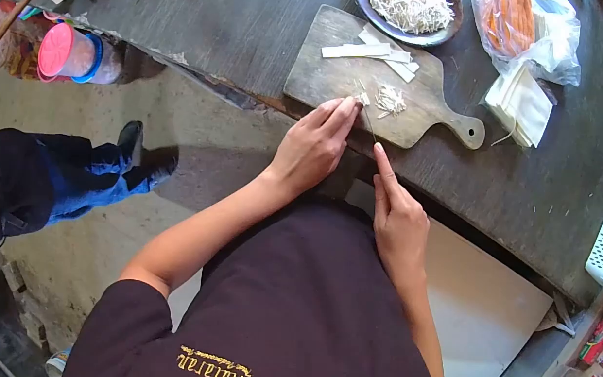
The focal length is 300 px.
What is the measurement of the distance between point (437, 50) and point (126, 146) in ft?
4.811

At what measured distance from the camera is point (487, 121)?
16.78 inches

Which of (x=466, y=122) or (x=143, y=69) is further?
(x=143, y=69)

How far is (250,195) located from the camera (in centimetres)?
40.5

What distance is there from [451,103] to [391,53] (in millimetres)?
131

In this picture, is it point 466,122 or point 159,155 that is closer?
point 466,122

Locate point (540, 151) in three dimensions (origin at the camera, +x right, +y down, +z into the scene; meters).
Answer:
(0.455, -0.069, 0.428)

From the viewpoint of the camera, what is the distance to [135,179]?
1.344m

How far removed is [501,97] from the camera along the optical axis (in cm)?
38.7

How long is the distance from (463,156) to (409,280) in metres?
0.222

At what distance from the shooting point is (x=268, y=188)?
0.409 meters

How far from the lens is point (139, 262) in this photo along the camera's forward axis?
35.5 cm

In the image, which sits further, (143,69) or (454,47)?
(143,69)

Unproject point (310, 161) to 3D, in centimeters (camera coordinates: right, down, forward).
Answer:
(1.1, -3.5, 38.7)

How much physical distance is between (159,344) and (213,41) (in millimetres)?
421

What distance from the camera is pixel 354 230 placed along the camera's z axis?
41.7 centimetres

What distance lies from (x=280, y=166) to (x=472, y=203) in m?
0.325

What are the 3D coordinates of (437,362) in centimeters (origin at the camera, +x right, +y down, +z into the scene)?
(20.8, 25.9, 35.9)

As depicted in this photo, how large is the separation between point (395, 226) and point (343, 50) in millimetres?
259

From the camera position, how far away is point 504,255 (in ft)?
1.860

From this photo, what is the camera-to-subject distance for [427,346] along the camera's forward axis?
0.344 m
